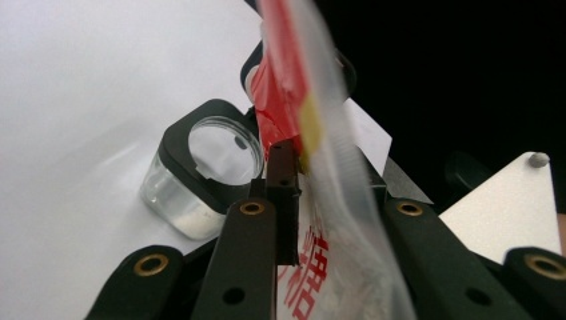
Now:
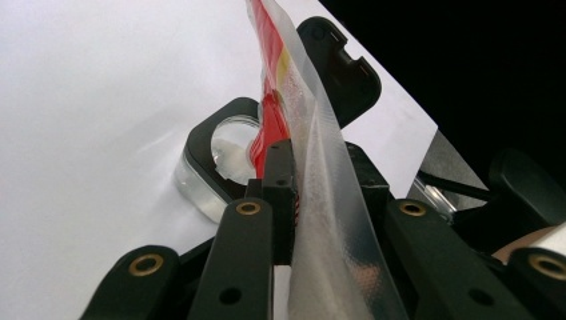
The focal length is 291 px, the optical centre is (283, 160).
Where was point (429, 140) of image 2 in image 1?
[386, 151]
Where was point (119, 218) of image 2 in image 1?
[76, 241]
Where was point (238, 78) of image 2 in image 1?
[202, 92]
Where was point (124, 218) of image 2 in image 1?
[83, 241]
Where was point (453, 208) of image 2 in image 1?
hidden
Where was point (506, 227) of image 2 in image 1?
hidden
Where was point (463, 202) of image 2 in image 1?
hidden
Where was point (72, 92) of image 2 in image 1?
[15, 103]
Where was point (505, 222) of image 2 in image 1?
hidden
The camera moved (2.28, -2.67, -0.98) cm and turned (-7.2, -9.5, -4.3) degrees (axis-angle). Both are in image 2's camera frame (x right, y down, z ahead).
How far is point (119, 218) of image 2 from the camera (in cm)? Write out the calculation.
Same point in image 1: (76, 241)
Lens distortion: small
With the camera's turn undone = (76, 241) rotated by (7.2, 9.5, 4.3) degrees = (142, 185)
Shift in y = 185 - 218 = -33 px
Pixels from centre = 185 - 160 = 25 px
Depth = (focal length · move down - pixels from centre · move ahead) / shift = (291 · (-2.67) - 25 · (-0.98)) / (-33) = (-776.97 - (-24.5)) / (-33) = -752.47 / (-33) = 22.8 cm
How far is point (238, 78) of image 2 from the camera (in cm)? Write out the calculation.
Same point in image 1: (202, 92)
Lens distortion: small
With the camera's turn undone = (202, 92) rotated by (7.2, 9.5, 4.3) degrees = (257, 51)
Shift in y = 51 - 78 = -27 px
Pixels from centre = 51 - 160 = -109 px
Depth = (focal length · move down - pixels from centre · move ahead) / shift = (291 · (-2.67) - (-109) · (-0.98)) / (-27) = (-776.97 - 106.82) / (-27) = -883.79 / (-27) = 32.7 cm
